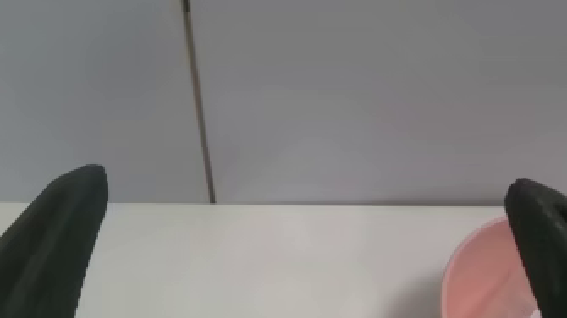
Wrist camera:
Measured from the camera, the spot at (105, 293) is 37.0 cm away.
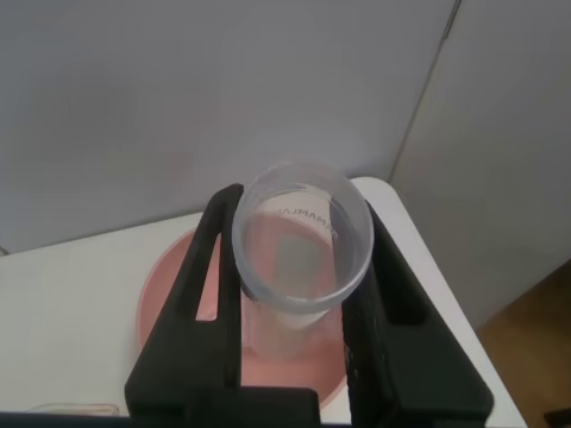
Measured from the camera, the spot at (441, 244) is 59.4 cm away.
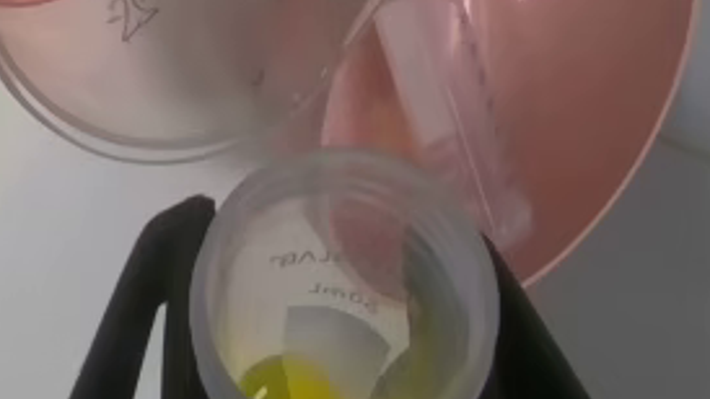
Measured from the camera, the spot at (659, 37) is 30.0 cm away.
